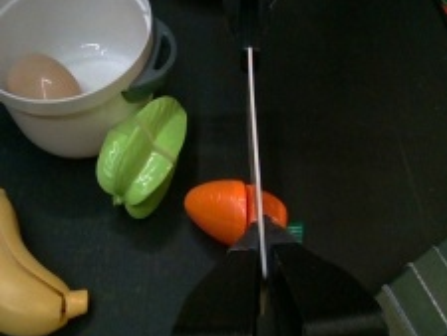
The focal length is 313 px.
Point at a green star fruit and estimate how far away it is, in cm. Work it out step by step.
Pixel: (135, 152)
Edges: (105, 138), (175, 166)
Span in pixels = sqrt((175 - 105)^2 + (166 - 138)^2) = 75 px
True span ≈ 4.8 cm
Distance = focal length * true span / span in pixels = 313 * 4.8 / 75 = 20.0 cm
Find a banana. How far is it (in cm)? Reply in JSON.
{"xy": [30, 291], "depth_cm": 17.4}
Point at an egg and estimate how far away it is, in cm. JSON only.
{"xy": [48, 78], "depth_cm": 21.8}
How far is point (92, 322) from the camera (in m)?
0.193
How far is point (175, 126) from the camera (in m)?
0.226
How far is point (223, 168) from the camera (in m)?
0.253
